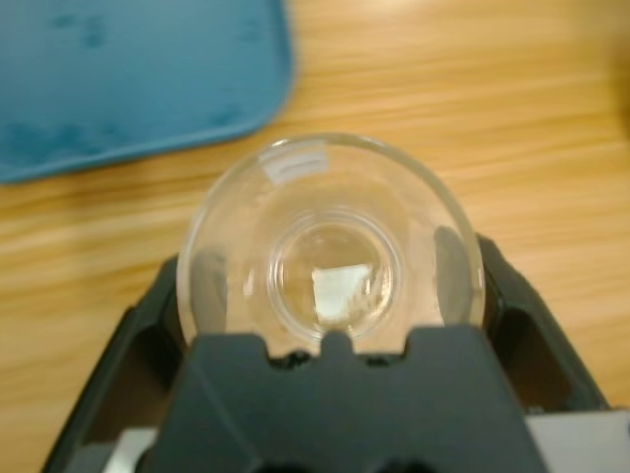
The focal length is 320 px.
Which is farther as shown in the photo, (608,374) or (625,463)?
(608,374)

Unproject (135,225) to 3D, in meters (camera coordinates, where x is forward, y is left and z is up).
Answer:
(0.156, 0.085, 0.005)

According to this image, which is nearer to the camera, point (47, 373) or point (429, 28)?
point (47, 373)

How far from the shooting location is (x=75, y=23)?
164mm

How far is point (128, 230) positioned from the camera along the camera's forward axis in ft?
0.510

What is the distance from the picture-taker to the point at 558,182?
16.4 centimetres

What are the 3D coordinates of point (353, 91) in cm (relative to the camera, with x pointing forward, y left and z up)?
(16.5, -1.9, 7.2)

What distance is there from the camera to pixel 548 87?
16.8 centimetres

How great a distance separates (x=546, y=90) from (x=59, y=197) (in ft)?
0.821

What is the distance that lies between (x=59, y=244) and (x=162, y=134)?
7.1 cm

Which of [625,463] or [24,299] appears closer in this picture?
[625,463]

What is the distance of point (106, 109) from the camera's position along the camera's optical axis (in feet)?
0.525

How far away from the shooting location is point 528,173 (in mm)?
164

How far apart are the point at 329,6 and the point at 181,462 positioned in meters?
0.195

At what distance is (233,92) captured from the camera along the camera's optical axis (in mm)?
162

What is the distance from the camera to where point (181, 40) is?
164mm

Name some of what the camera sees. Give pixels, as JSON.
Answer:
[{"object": "clear glass cup", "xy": [330, 249]}]

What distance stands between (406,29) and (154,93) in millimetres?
129
